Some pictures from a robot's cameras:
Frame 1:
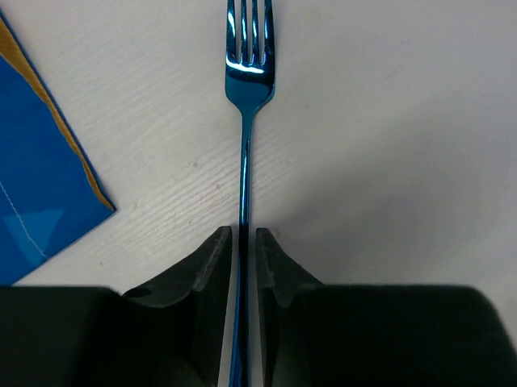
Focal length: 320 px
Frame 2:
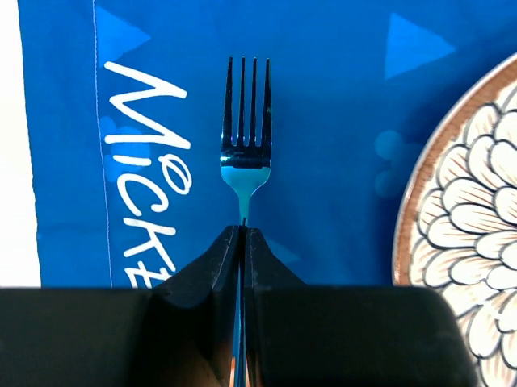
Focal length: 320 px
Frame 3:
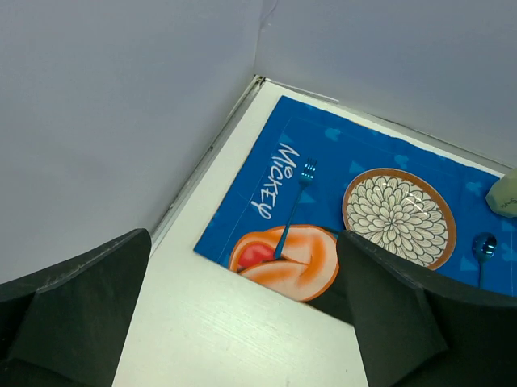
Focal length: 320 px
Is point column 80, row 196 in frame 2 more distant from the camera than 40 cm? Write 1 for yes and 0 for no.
0
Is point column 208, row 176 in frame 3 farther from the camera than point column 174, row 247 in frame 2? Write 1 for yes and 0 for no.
1
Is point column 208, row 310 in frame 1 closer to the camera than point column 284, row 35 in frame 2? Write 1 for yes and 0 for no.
1
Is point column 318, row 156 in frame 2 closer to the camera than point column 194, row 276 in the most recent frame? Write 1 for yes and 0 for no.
1
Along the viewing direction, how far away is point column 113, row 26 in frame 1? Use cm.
15.1 cm
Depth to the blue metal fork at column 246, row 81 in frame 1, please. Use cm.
14.3 cm
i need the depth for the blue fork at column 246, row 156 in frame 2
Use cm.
14.5 cm
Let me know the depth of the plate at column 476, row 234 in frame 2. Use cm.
16.6 cm
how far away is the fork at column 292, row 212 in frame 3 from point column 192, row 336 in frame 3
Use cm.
26.2 cm
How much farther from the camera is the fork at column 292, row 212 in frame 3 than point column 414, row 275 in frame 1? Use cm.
42.7 cm
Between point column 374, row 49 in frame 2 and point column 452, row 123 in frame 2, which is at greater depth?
Point column 374, row 49 in frame 2
